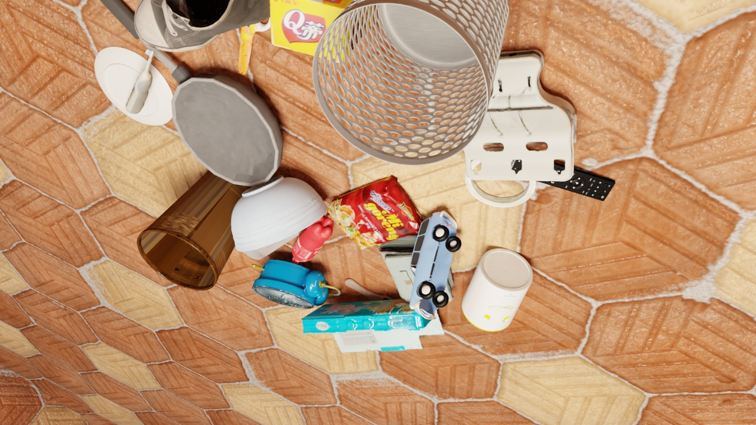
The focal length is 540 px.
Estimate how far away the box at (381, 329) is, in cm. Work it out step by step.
Endpoints: (303, 330), (440, 323)
Real size ≈ 24.7 cm
Size in the image = √((440 - 303)² + (330 - 323)²) = 137 px
Depth = focal length × real size / size in the image = 540 × 24.7 / 137 = 97.4 cm
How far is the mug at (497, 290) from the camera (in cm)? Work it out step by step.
Endpoints: (515, 252), (477, 327)
Real size ≈ 12.9 cm
Size in the image = √((515 - 477)² + (327 - 252)²) = 84 px
Depth = focal length × real size / size in the image = 540 × 12.9 / 84 = 82.9 cm
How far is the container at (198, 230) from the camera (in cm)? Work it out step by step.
Endpoints: (220, 178), (168, 279)
Real size ≈ 18.3 cm
Size in the image = √((220 - 168)² + (279 - 178)²) = 114 px
Depth = focal length × real size / size in the image = 540 × 18.3 / 114 = 86.7 cm
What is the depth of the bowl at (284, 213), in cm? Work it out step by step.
Endpoints: (235, 248), (318, 194)
Real size ≈ 14.9 cm
Size in the image = √((318 - 235)² + (248 - 194)²) = 99 px
Depth = focal length × real size / size in the image = 540 × 14.9 / 99 = 81.3 cm
